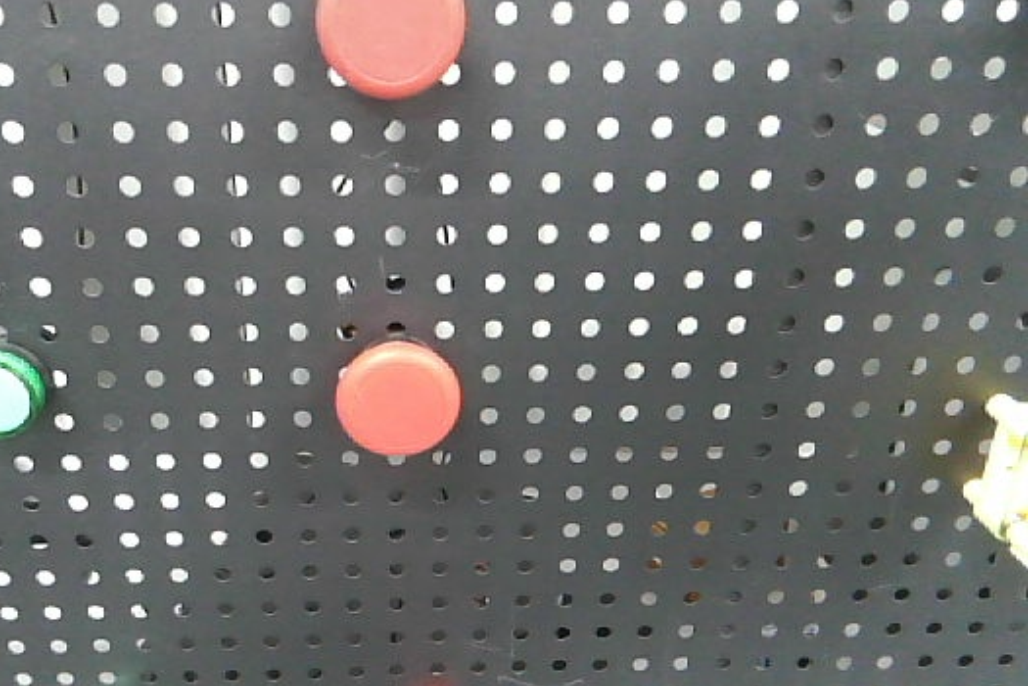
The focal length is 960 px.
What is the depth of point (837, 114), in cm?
28.6
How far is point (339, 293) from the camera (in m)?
0.31
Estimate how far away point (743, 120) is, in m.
0.29
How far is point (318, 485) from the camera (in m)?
0.34
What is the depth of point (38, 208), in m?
0.29
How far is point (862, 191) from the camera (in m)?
0.30
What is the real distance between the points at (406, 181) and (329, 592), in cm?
15.4
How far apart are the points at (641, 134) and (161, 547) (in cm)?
21.2
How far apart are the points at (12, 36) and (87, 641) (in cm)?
21.3
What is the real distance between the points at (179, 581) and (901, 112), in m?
0.28
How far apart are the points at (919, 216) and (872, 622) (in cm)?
15.8
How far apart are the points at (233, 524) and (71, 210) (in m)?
0.12
